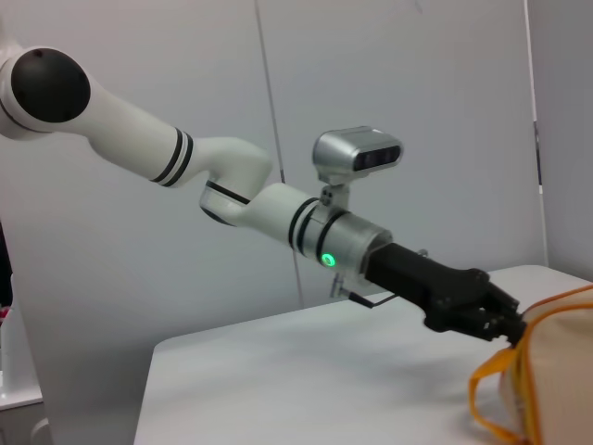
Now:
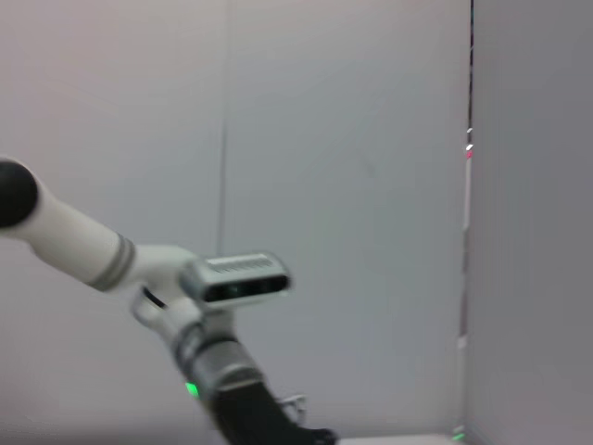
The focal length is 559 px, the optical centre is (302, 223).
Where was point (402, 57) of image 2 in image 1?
out of view
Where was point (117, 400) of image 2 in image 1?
[200, 280]
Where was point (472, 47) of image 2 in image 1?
out of view
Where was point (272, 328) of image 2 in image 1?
hidden
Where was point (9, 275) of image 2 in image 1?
[75, 177]
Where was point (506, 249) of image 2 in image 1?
[571, 73]
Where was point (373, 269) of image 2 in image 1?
[430, 119]
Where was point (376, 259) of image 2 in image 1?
[431, 108]
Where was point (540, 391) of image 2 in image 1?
out of view
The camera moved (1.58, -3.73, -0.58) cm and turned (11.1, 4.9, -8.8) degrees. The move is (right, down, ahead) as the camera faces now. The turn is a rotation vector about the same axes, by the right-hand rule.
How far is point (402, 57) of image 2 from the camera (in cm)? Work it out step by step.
In image 1: out of view, so can't triangulate
Depth by eye ≈ 91.9 cm
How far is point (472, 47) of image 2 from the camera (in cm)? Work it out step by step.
In image 1: out of view, so can't triangulate
Depth by eye ≈ 95.7 cm
